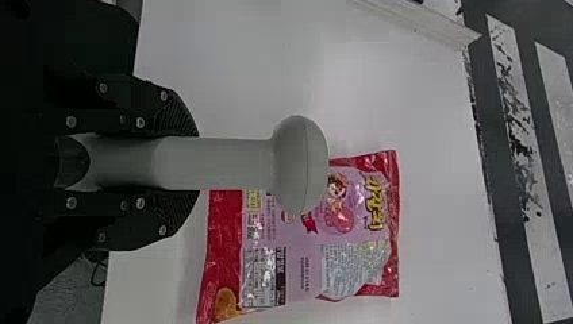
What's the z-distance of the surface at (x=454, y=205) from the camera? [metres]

about 0.495 m

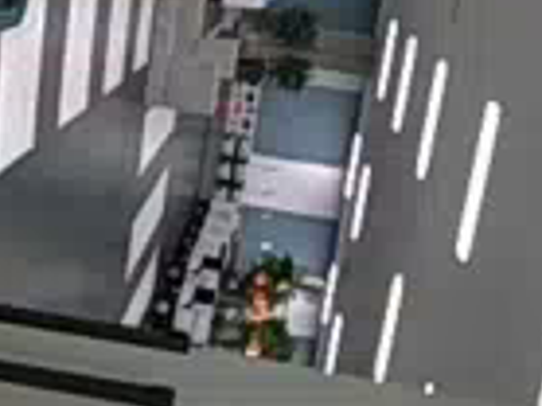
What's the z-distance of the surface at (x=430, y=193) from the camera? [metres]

about 8.368 m

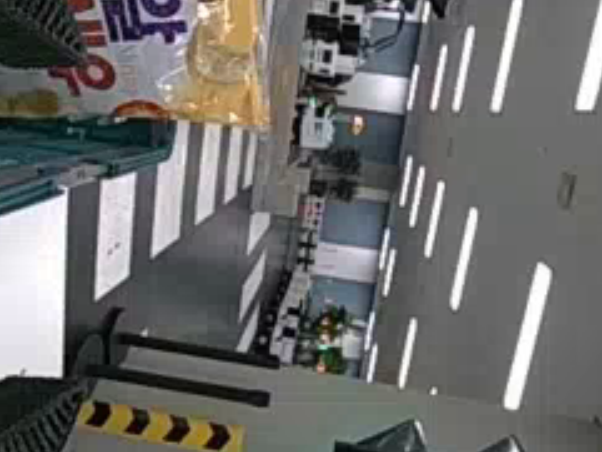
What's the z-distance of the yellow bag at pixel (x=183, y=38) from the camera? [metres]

about 0.366 m

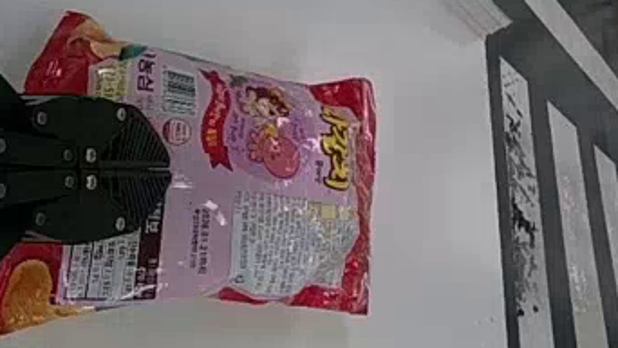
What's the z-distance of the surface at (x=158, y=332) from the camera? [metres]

about 0.230 m

